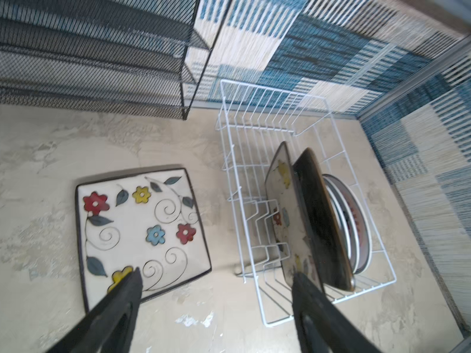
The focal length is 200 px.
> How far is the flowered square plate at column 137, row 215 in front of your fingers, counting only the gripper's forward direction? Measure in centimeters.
Still 24.7 cm.
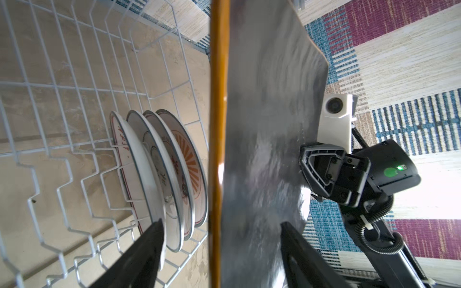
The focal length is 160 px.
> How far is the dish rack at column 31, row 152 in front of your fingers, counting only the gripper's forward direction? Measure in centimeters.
Still 12.2 cm.
